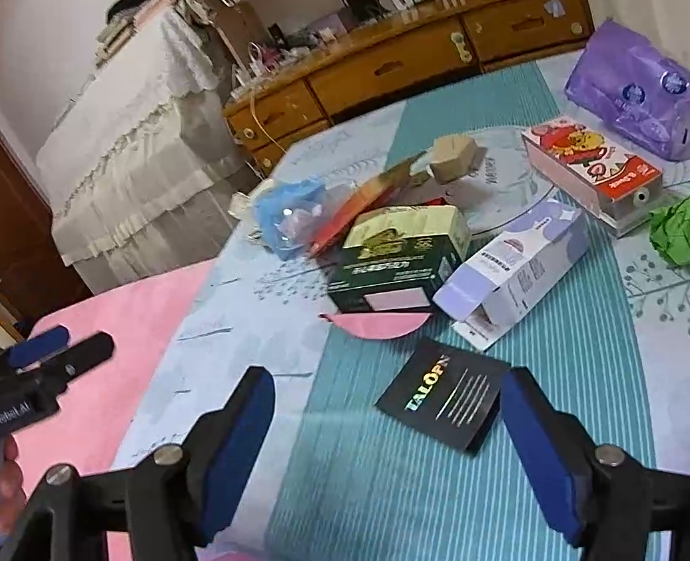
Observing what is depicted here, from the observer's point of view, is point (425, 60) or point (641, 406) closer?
point (641, 406)

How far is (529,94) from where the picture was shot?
455mm

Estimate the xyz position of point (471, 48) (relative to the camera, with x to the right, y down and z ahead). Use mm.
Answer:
(322, -612, 911)

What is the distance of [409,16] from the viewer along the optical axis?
41.24 inches

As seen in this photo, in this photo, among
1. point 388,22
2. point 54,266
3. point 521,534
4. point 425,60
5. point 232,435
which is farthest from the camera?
point 54,266

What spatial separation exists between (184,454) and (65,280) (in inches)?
135.44

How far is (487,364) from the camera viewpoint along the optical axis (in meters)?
0.225

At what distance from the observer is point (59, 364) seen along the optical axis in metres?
0.182

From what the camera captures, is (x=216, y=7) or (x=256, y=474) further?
(x=216, y=7)

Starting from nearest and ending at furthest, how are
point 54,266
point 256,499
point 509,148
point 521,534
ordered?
point 521,534
point 256,499
point 509,148
point 54,266

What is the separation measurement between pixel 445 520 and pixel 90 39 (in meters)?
2.363

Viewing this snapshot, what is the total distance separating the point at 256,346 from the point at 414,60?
93.6 cm

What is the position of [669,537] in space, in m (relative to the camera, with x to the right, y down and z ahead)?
(0.141, 0.120, 0.112)

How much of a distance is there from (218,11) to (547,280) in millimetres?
1475

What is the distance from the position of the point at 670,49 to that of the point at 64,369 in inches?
30.88

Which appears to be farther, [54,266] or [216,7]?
[54,266]

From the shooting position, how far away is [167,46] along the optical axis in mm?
1196

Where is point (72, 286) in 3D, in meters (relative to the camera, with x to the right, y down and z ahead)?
(-2.131, 0.070, 2.671)

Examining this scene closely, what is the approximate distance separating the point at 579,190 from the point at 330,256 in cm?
24.1

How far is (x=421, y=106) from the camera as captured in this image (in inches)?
23.10

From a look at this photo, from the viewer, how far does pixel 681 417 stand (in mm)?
146

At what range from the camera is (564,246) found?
239mm

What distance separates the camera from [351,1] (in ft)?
4.080
